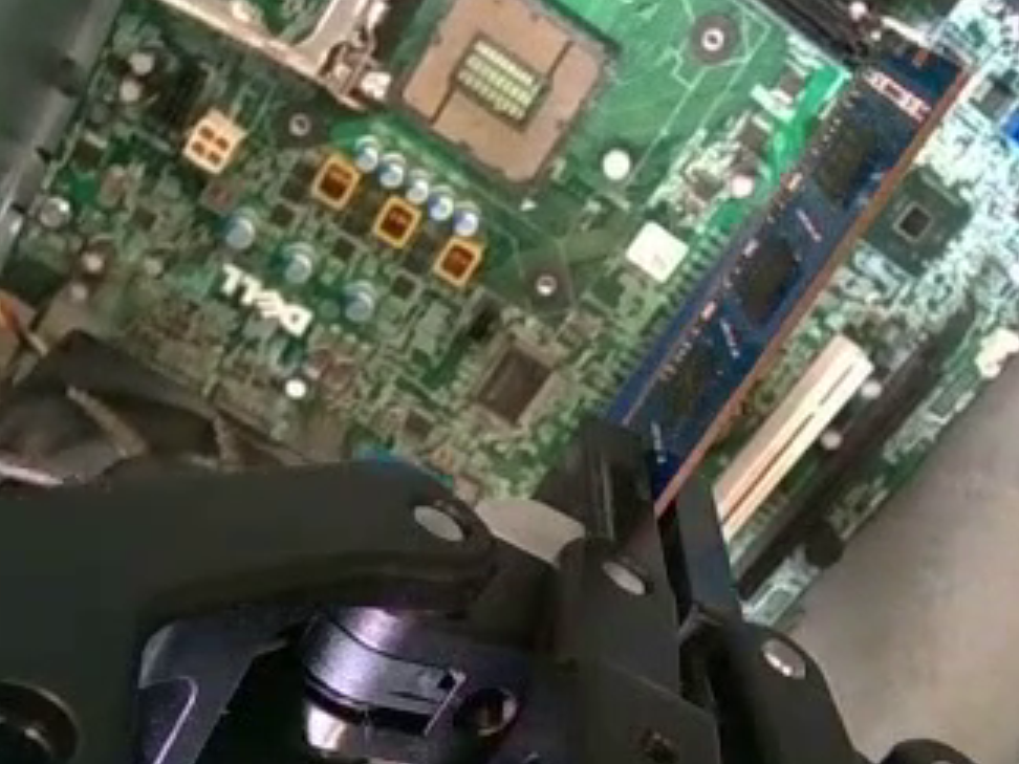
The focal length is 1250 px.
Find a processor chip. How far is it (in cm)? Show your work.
Location: (504, 77)
Opposite edges: (435, 32), (571, 123)
Apparent size = √((571 − 435)² + (123 − 32)²) = 164 px
True size ≈ 4.0 cm
Depth = focal length × true size ÷ apparent size = 1250 × 4.0 ÷ 164 = 30.5 cm
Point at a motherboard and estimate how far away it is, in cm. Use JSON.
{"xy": [715, 124], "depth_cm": 31.7}
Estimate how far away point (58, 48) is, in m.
0.308
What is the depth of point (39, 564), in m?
0.082
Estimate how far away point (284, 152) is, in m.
0.319
